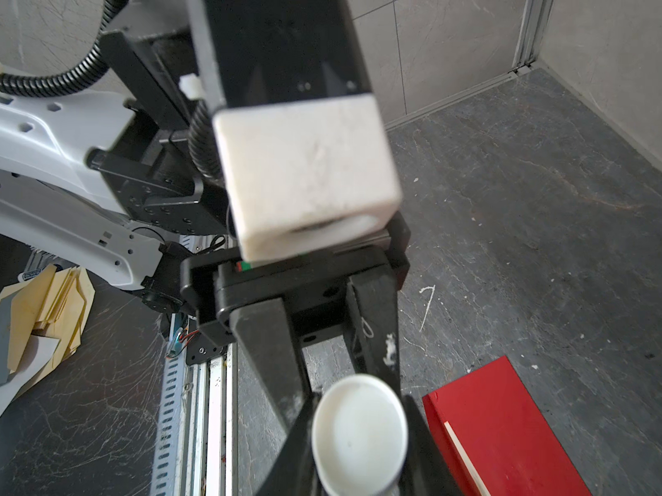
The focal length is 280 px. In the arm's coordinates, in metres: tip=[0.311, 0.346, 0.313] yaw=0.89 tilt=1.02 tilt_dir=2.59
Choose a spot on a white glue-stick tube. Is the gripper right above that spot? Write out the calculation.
White glue-stick tube: at (358, 434)
Where the gripper would land: (359, 407)
Offset right in the picture ~ 0.006 m
Offset up in the picture ~ -0.006 m
Picture right, in the arm's axes = (cos(yaw), sin(yaw)) = (cos(0.89), sin(0.89)) = (0.629, 0.777)
Picture up, in the arm's axes = (-sin(yaw), cos(yaw)) = (-0.777, 0.629)
Move = offset right * picture right + offset up * picture up = 0.006 * (0.629, 0.777) + (-0.006) * (-0.777, 0.629) = (0.008, 0.001) m
New position = tip + move = (0.311, 0.346) + (0.008, 0.001) = (0.319, 0.347) m
Distance to move = sqrt(0.008**2 + 0.001**2) = 0.008 m
Lined up (within 0.02 m)? 0.008 < 0.02, so yes
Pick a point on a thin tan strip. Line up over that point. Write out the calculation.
Thin tan strip: at (462, 455)
Where the gripper would land: (359, 407)
Offset right in the picture ~ 0.058 m
Offset up in the picture ~ -0.034 m
Picture right, in the arm's axes = (cos(yaw), sin(yaw)) = (cos(0.89), sin(0.89)) = (0.629, 0.777)
Picture up, in the arm's axes = (-sin(yaw), cos(yaw)) = (-0.777, 0.629)
Move = offset right * picture right + offset up * picture up = 0.058 * (0.629, 0.777) + (-0.034) * (-0.777, 0.629) = (0.063, 0.024) m
New position = tip + move = (0.311, 0.346) + (0.063, 0.024) = (0.374, 0.370) m
Distance to move = sqrt(0.063**2 + 0.024**2) = 0.067 m
Lined up already (within 0.02 m)? 0.067 >= 0.02, so no
